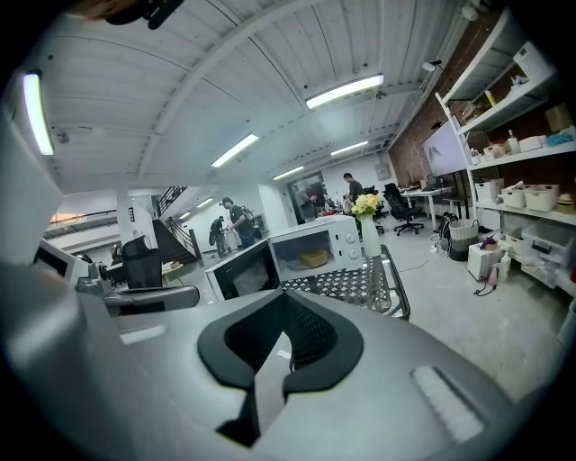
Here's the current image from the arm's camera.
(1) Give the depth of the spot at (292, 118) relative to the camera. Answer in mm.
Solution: Approx. 2358 millimetres.
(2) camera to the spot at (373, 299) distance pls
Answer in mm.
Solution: Approx. 379 millimetres.
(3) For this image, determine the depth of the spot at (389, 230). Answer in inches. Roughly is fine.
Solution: Approx. 115 inches.
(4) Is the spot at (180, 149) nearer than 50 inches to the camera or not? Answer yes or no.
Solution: No.
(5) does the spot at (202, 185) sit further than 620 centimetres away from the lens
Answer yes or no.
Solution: No.
